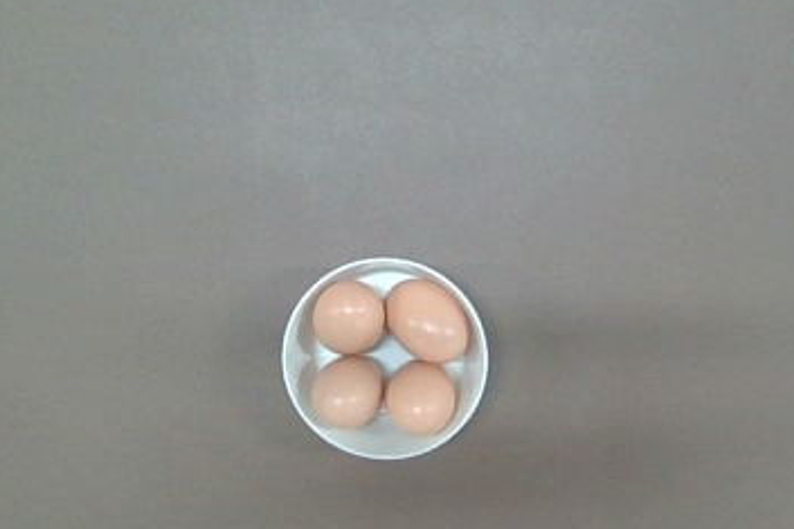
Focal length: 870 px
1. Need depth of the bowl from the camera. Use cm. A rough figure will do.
About 52 cm.
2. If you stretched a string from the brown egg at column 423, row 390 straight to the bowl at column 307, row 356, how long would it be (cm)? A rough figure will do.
About 7 cm.
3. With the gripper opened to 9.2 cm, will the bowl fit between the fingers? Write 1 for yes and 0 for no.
0
